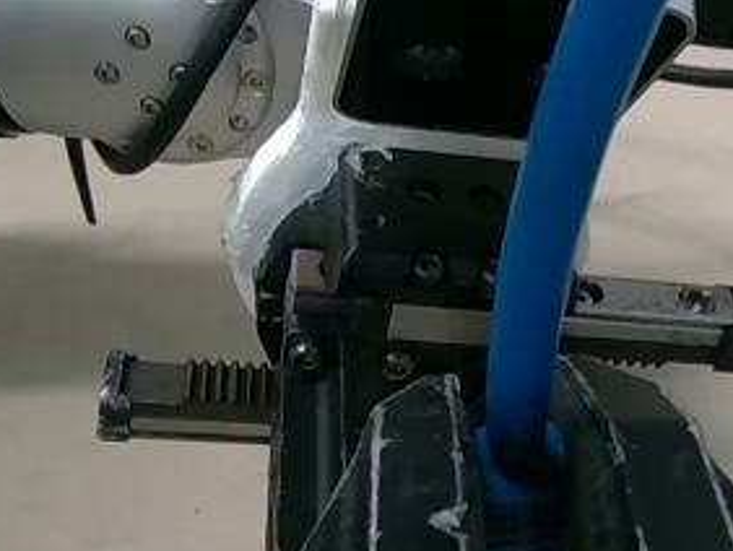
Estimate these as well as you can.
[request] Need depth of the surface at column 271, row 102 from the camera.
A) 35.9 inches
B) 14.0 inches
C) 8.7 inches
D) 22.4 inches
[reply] C
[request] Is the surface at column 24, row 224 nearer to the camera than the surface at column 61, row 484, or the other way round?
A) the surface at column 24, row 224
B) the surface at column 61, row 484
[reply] B
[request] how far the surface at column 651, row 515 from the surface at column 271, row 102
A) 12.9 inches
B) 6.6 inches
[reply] B
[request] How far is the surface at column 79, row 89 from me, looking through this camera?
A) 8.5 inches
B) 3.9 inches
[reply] A
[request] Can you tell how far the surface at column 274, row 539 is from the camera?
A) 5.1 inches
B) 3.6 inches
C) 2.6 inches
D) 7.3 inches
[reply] A
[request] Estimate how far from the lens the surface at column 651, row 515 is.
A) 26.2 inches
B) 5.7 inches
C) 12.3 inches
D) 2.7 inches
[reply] D
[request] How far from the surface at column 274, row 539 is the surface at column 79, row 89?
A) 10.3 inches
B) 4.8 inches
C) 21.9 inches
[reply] B
